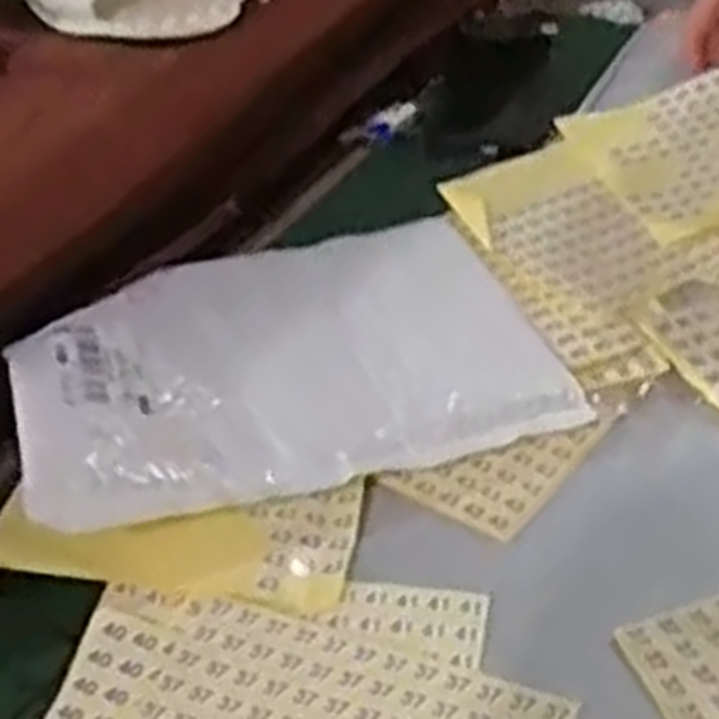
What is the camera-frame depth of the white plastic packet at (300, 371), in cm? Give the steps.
Edges: (20, 490), (581, 385)
Physical span across the view: about 29.5 cm
Span in pixels = sqrt((581 - 20)^2 + (490 - 385)^2) = 571 px
Focal length: about 1300 px
Distance = focal length * physical span / span in pixels = 1300 * 29.5 / 571 = 67.2 cm
